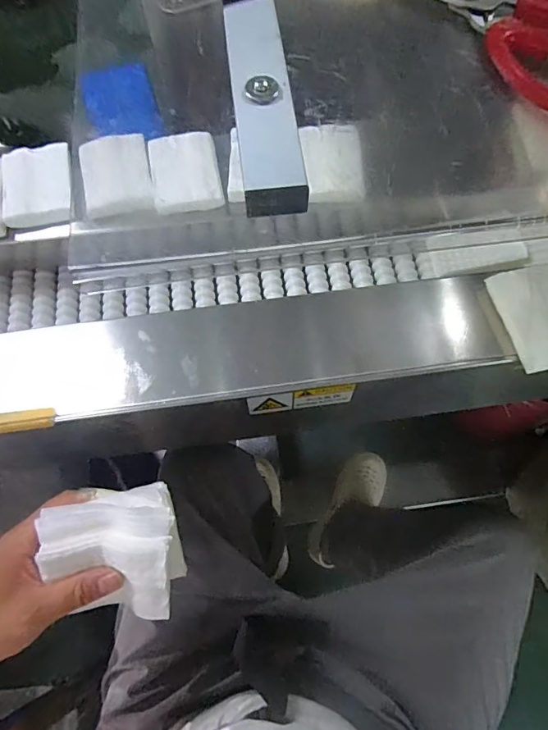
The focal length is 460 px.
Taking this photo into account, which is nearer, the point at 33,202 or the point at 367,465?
the point at 33,202

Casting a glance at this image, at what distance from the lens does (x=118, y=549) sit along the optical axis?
35.6 cm

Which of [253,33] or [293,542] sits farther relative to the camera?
[293,542]

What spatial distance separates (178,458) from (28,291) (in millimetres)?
269

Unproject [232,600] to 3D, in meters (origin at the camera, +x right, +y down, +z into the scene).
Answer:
(-0.048, 0.275, 0.532)

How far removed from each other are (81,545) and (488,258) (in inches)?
19.58

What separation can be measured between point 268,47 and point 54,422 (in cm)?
33.8

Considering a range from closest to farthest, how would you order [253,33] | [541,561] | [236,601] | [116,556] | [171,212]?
[253,33] < [116,556] < [171,212] < [236,601] < [541,561]

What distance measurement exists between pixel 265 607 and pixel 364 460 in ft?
1.961

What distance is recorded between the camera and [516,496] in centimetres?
109.0

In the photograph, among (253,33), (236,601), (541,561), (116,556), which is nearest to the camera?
(253,33)

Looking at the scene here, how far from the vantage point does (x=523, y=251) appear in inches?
20.26

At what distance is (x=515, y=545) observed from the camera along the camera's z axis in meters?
0.601

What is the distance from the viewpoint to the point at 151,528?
1.197 feet

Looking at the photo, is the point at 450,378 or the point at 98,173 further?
the point at 450,378

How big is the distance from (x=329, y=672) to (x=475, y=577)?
0.216 metres

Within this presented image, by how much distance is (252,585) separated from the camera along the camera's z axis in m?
0.585

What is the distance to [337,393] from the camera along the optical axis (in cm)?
44.8

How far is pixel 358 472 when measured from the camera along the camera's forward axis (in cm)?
106.5

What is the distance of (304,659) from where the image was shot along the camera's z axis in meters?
0.509

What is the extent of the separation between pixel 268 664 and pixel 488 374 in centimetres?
83.8

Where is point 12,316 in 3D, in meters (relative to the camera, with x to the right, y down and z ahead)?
(-0.302, -0.057, 0.529)

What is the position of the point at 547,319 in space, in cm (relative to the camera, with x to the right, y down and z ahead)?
(25.1, -4.2, 41.9)
